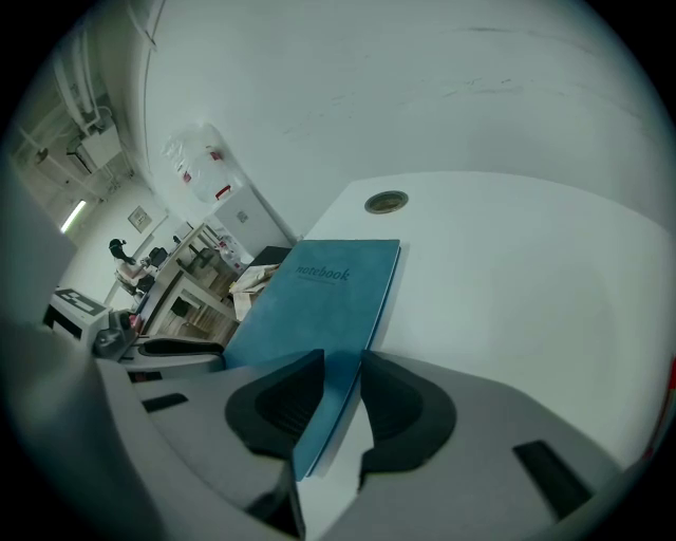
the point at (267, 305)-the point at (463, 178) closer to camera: The point at (267, 305).
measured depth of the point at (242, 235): 86.9 centimeters.
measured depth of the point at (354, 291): 14.1 centimeters.
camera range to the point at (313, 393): 8.8 centimeters.
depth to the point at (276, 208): 93.1 centimeters.
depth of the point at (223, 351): 15.1 centimeters.
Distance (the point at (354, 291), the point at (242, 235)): 97.3 centimeters.
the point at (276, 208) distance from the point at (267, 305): 93.5 centimeters.
